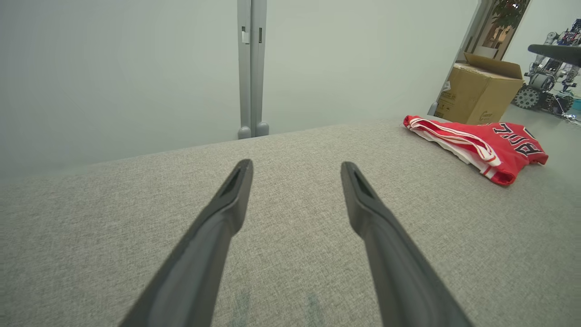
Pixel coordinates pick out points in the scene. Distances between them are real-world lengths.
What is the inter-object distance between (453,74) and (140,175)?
1196 millimetres

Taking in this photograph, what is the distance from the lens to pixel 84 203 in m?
0.19

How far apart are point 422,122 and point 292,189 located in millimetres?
288

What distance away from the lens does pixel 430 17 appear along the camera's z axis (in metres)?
0.72

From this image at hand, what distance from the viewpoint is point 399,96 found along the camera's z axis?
854 mm

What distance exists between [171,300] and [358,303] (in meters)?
0.14

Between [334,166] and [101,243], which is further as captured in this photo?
[334,166]

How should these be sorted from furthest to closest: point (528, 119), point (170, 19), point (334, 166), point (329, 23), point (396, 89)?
point (528, 119) > point (396, 89) > point (329, 23) > point (170, 19) > point (334, 166)

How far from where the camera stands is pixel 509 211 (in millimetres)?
243

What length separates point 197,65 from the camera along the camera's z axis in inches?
18.59

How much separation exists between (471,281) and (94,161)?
2.082 ft

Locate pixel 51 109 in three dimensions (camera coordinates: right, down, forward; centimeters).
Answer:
(-41.9, -8.2, 36.9)

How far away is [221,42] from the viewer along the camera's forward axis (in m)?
0.47

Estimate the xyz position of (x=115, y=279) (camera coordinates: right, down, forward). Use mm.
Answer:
(-114, 82, 140)

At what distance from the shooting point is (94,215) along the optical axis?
0.18 meters

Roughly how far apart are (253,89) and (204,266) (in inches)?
21.38

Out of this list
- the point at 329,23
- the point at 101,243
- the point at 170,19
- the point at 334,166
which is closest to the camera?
the point at 101,243

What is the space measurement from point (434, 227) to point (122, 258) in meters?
0.26

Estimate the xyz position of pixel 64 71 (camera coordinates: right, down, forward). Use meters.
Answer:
(-0.382, -0.143, 0.355)

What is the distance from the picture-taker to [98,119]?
1.393 feet

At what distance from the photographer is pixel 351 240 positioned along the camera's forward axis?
186 mm

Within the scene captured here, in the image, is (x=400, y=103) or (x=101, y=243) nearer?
(x=101, y=243)

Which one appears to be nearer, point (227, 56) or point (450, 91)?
point (227, 56)
